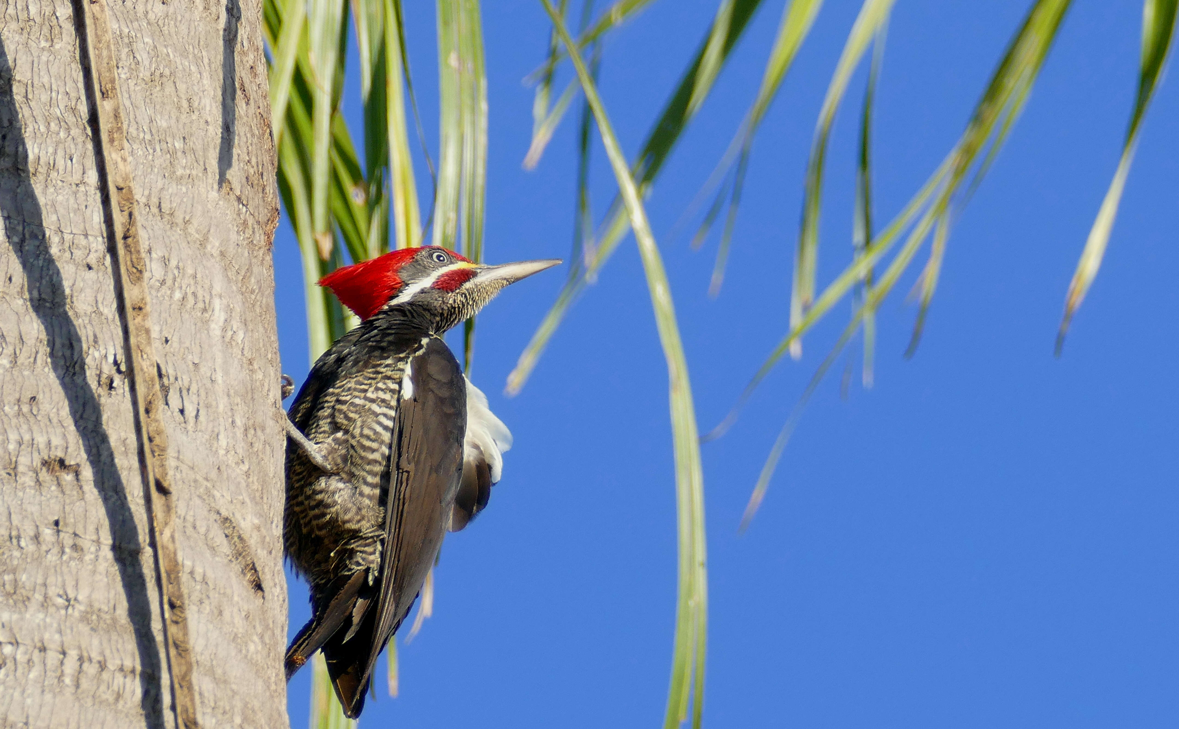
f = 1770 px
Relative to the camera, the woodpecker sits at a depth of 1.10 m.
